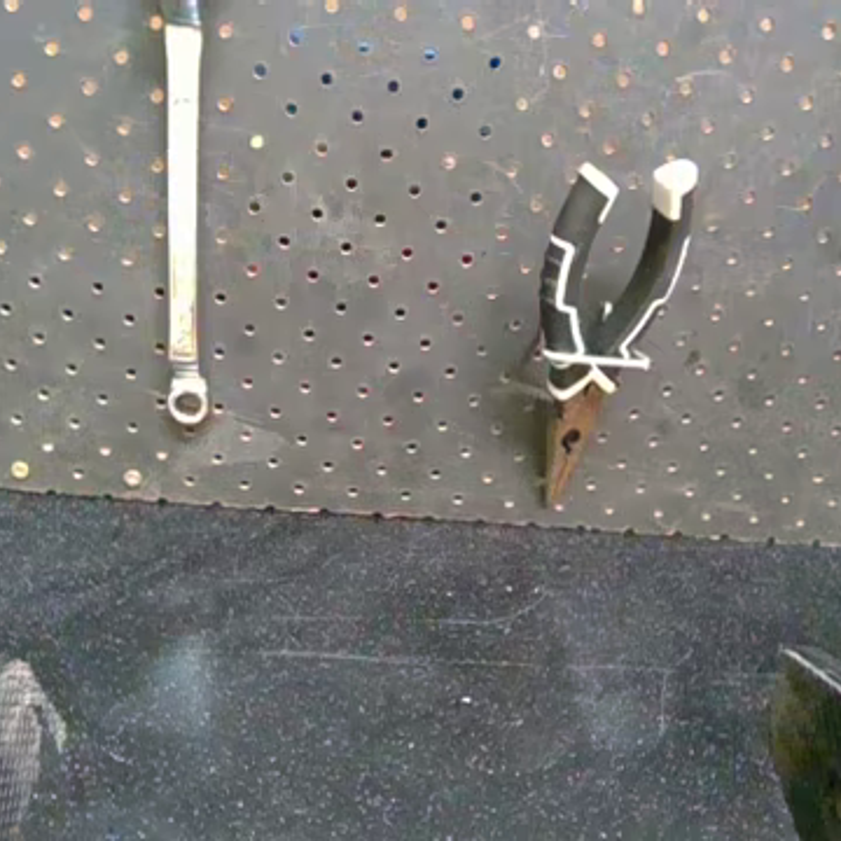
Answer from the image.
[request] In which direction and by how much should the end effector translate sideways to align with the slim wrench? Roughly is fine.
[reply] 90 mm left.
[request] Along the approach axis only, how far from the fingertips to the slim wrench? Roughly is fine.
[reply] I'd say 234 mm.
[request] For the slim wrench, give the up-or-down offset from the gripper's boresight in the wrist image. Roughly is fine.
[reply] The slim wrench is 77 mm up.
